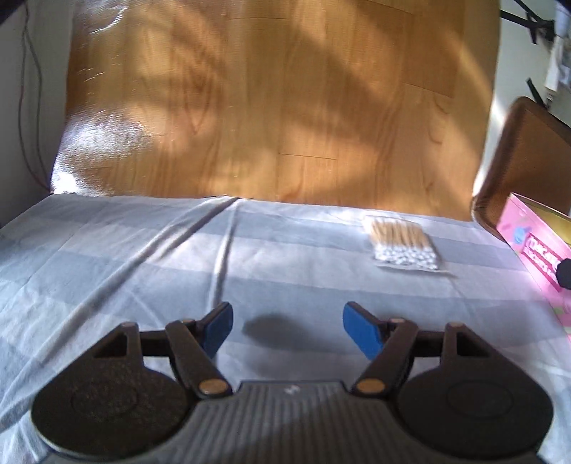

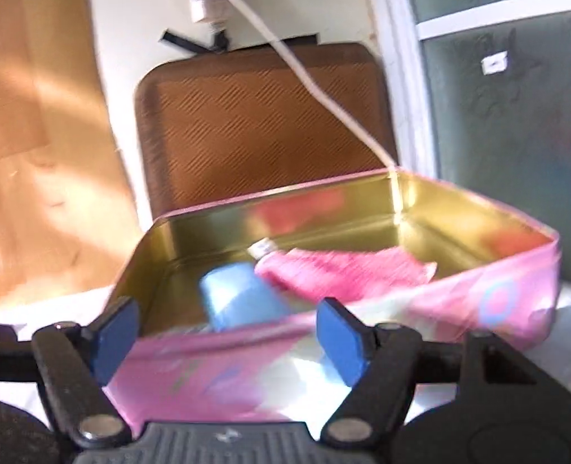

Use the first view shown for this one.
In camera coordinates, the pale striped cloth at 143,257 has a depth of 211mm.
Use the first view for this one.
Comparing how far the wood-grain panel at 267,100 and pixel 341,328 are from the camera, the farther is the wood-grain panel at 267,100.
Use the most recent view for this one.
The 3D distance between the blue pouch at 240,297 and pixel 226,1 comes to 383mm.
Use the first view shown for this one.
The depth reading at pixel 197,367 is 67mm.
